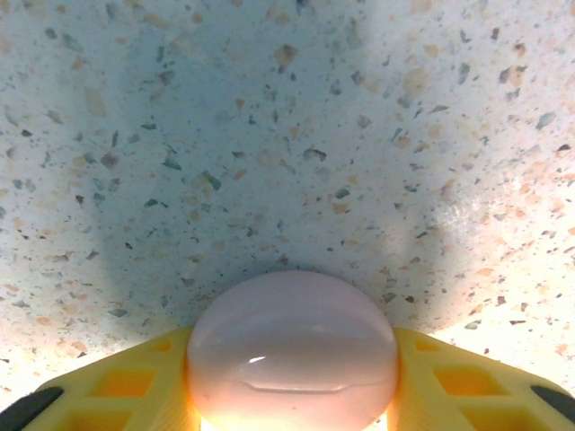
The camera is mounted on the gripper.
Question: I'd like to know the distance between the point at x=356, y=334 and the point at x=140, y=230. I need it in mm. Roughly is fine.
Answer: ~52 mm.

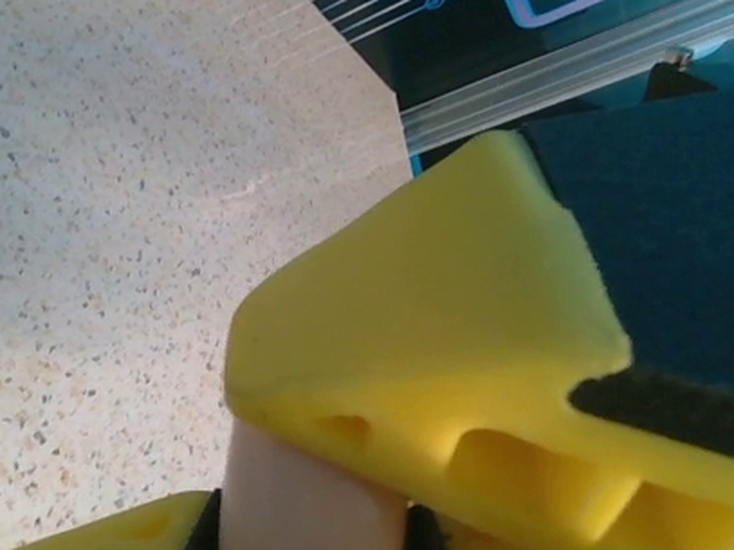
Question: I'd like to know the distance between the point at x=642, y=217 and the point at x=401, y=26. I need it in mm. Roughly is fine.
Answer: ~624 mm.

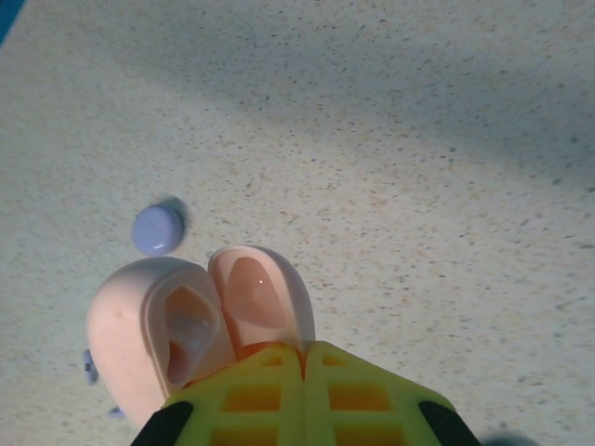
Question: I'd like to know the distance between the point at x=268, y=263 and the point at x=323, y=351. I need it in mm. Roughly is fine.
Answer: ~24 mm.

